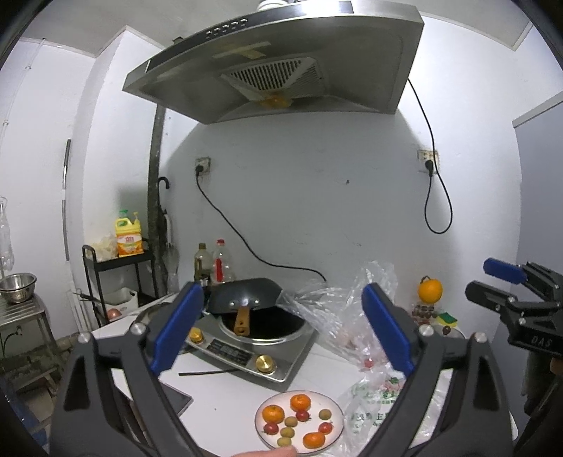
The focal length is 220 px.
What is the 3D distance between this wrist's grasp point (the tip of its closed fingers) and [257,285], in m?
0.588

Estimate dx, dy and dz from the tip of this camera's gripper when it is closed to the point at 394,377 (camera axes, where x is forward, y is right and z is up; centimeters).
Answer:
(23.4, 27.2, -32.3)

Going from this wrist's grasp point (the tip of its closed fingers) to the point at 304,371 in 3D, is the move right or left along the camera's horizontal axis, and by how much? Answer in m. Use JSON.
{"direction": "right", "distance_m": 0.067}

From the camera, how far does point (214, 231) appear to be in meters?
0.988

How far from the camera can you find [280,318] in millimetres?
609

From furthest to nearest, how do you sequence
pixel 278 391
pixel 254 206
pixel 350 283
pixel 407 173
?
pixel 254 206 → pixel 350 283 → pixel 407 173 → pixel 278 391

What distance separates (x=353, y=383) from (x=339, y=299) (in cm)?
28.1

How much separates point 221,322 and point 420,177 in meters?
0.860

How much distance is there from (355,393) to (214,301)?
0.513 meters

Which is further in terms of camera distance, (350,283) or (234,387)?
(350,283)

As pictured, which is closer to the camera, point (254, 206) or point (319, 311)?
point (319, 311)

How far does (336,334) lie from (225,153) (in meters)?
0.871

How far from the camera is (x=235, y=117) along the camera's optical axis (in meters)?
0.901

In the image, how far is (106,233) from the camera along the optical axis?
0.838 metres

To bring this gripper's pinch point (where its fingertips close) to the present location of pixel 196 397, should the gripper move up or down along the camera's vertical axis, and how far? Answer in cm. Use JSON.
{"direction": "down", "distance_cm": 36.4}

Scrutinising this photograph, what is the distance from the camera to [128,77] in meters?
0.467

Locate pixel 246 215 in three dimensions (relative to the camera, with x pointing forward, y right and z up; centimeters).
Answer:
(92.7, -14.8, 5.0)

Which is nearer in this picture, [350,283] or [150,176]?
[350,283]

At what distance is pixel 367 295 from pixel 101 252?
3.558ft

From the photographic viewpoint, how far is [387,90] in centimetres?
53.7

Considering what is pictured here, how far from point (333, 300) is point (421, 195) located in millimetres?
512

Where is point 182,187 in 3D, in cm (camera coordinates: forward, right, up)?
(104.1, -51.6, 20.9)

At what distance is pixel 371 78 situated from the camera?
1.661 feet

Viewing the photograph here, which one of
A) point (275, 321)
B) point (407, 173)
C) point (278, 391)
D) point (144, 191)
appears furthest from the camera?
point (144, 191)

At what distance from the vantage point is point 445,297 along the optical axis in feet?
2.178

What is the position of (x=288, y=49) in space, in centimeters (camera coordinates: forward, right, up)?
(45.4, 2.3, 50.0)

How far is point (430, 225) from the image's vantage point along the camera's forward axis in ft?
2.238
